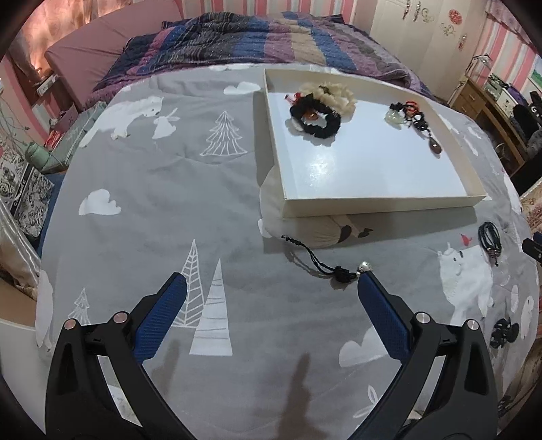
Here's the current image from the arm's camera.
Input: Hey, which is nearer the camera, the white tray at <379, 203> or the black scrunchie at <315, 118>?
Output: white tray
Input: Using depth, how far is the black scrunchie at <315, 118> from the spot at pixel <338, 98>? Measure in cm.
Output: 6.3
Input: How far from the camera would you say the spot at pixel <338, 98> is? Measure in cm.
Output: 26.4
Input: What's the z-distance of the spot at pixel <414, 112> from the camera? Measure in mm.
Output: 279
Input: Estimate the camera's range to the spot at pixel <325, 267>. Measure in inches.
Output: 6.6
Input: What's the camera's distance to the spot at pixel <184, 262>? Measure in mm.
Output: 167
